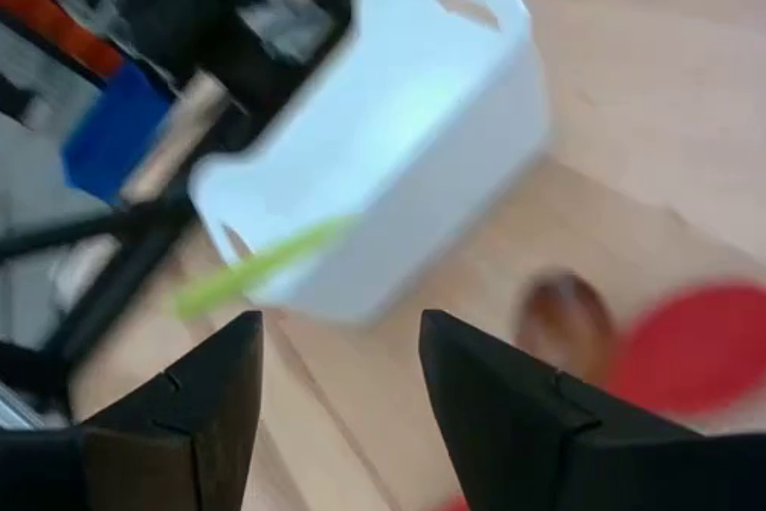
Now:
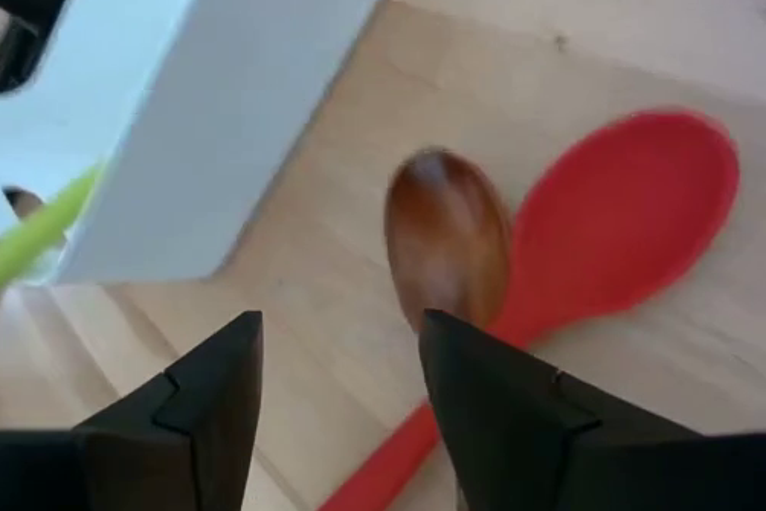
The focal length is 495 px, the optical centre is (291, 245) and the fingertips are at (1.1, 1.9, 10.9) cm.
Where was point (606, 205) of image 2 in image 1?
[693, 339]
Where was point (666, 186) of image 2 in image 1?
[738, 333]
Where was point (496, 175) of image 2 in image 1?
[611, 301]
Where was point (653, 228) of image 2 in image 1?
[725, 361]
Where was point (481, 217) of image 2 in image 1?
[596, 330]
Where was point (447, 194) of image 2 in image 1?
[573, 309]
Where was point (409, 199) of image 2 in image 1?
[541, 304]
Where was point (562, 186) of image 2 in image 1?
[662, 320]
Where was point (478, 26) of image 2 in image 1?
[613, 191]
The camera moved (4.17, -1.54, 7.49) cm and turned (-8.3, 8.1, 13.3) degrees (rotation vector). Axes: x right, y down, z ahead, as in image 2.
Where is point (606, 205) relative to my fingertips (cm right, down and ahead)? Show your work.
Match in image 1: (693, 339)
Lens distortion: small
Without the rotation = (693, 339) rotated by (8.3, -8.1, -13.3) degrees = (589, 184)
Shift in y = 184 − 205 = -21 px
Pixels from centre = 184 − 245 = -61 px
Depth = (focal length × move down − pixels from centre × move ahead) ÷ shift = (495 × (-1.54) − (-61) × 7.49) ÷ (-21) = (-762.3 − (-456.89)) ÷ (-21) = -305.41 ÷ (-21) = 14.5 cm
Right of the camera = (x − centre x) × depth ÷ focal length = (606 − 291) × 14.5 ÷ 495 = 9.2 cm
Down from the camera = (y − centre y) × depth ÷ focal length = (205 − 245) × 14.5 ÷ 495 = -1.2 cm
From the fingertips = (right, down, depth) − fingertips = (9.2, -1.2, 14.5) − (1.1, 1.9, 10.9) = (8.1, -3.1, 3.6) cm
If I closed now, would that point be between the fingertips? no
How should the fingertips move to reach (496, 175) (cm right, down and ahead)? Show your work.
Match in image 1: (611, 301)
Lens distortion: small, but the point shifts too little to triangulate reliably
Estimated depth ≈ 16.9 cm
Right of the camera = (x − centre x) × depth ÷ focal length = (496 − 291) × 16.9 ÷ 495 = 7.0 cm
Down from the camera = (y − centre y) × depth ÷ focal length = (175 − 245) × 16.9 ÷ 495 = -2.4 cm
From the fingertips = (right, down, depth) − fingertips = (7.0, -2.4, 16.9) − (1.1, 1.9, 10.9) = (5.9, -4.3, 6.0) cm
If I closed now, would that point be between the fingertips? no
